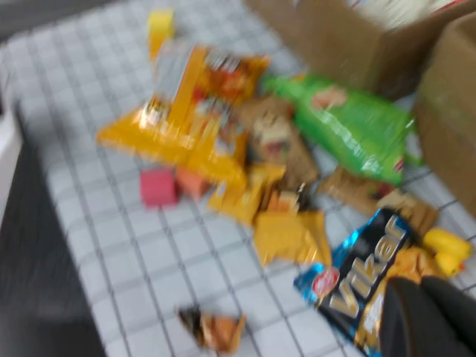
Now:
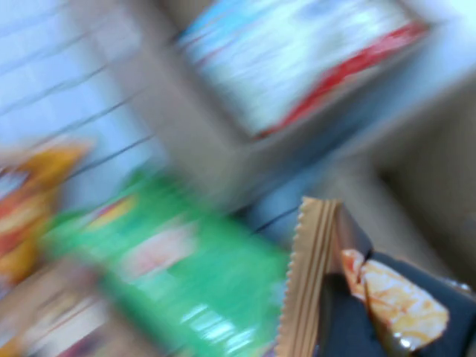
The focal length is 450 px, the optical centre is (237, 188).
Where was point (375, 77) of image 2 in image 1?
out of view
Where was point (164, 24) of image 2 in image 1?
out of view
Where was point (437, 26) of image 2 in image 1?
out of view
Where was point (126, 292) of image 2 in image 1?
[307, 114]
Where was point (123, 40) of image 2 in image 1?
out of view
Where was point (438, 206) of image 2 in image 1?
out of view
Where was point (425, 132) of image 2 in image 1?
out of view
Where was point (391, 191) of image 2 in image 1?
out of view
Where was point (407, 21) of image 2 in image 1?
out of view
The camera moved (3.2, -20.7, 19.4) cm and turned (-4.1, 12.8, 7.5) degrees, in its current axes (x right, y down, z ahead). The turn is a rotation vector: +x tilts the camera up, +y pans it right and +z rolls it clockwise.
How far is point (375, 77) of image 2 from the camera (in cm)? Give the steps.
Match in image 1: out of view, so can't triangulate
Depth by eye ≈ 35.9 cm
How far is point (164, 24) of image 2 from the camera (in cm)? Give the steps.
Match in image 1: out of view, so can't triangulate
Depth by eye ≈ 50.0 cm
